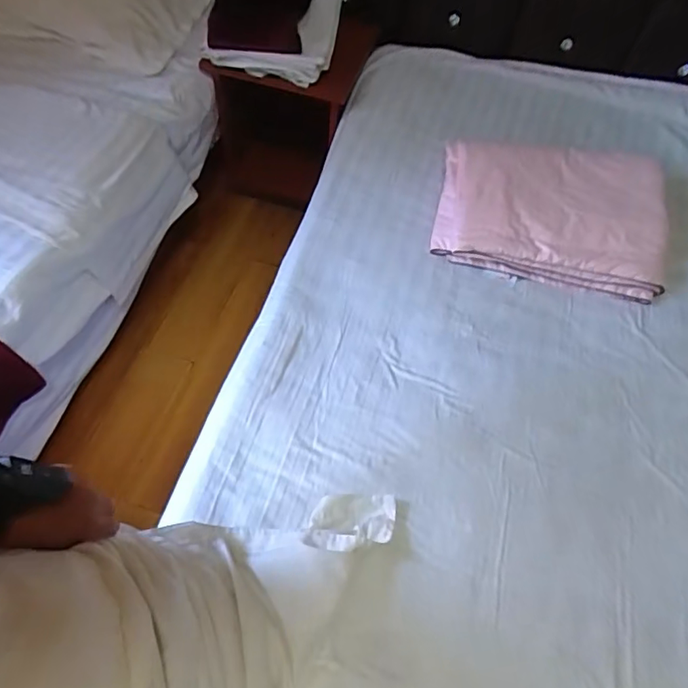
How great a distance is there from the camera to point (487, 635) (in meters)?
0.792

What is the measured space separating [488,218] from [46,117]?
1.071 m

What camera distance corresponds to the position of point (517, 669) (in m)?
0.771

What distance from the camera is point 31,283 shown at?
1096mm

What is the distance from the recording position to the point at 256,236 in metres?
1.716

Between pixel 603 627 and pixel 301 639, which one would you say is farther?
pixel 603 627

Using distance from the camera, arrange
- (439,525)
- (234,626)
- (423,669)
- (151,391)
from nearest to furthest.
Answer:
(234,626) → (423,669) → (439,525) → (151,391)

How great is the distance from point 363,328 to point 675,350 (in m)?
0.662

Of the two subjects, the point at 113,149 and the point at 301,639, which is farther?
the point at 113,149

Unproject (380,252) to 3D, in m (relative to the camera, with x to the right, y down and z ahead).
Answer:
(0.081, -0.205, 1.171)

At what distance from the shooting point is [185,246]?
5.452ft

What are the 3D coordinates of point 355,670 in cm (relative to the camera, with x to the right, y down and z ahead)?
(1.7, 47.3, 75.5)

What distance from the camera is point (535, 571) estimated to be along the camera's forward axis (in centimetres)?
83.5

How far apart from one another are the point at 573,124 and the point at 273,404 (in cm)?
124.5

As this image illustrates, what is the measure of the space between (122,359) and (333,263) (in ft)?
2.173

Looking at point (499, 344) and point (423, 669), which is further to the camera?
point (499, 344)

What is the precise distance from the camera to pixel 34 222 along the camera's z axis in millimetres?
1109

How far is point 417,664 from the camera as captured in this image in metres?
0.771

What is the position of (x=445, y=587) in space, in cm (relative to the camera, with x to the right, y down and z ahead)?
(16.0, 38.2, 82.0)

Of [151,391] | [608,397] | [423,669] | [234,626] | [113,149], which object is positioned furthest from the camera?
[151,391]

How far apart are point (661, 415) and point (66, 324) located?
1257mm

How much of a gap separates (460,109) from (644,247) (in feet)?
1.916

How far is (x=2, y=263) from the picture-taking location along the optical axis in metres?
1.036
